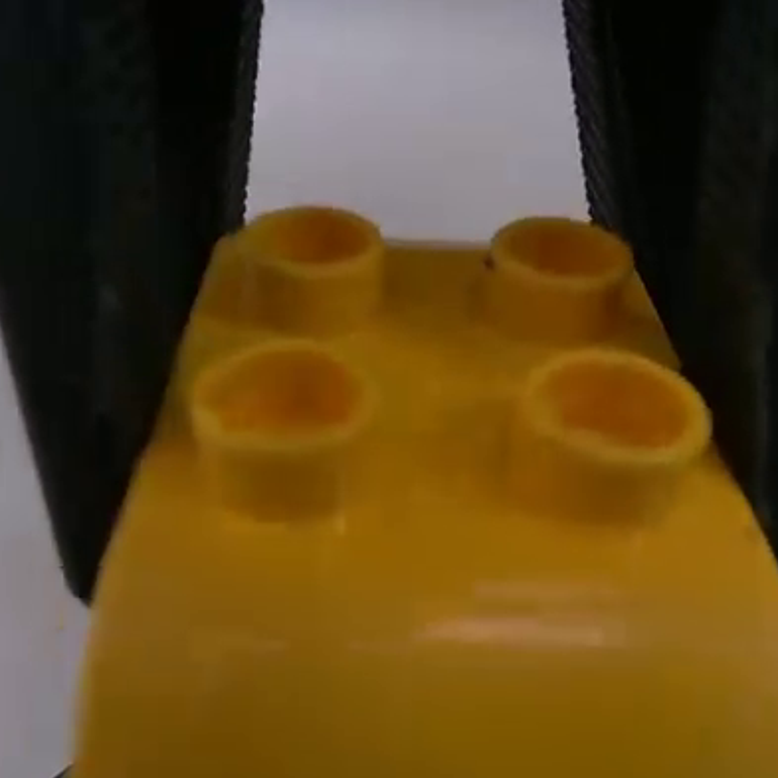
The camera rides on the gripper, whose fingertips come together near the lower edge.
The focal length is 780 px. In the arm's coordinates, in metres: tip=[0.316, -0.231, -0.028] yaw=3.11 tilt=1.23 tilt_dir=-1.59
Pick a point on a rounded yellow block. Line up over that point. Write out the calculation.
Rounded yellow block: pixel (440, 771)
Spot straight below the gripper: (400, 759)
Error right in the picture ≈ 0.004 m
Error up in the picture ≈ -0.028 m
Picture right, in the arm's axes = (cos(yaw), sin(yaw)) = (cos(3.11), sin(3.11)) = (-1.000, 0.032)
Picture up, in the arm's axes = (-sin(yaw), cos(yaw)) = (-0.032, -1.000)
Move = error right × picture right + error up × picture up = 0.004 × (-1.000, 0.032) + (-0.028) × (-0.032, -1.000) = (-0.003, 0.028) m
Goal = tip + move = (0.316, -0.231) + (-0.003, 0.028) = (0.313, -0.203) m
Length of the move = √((-0.003)² + 0.028²) = 0.028 m
Lined up already (within 0.02 m)? 0.028 ≥ 0.02, so no
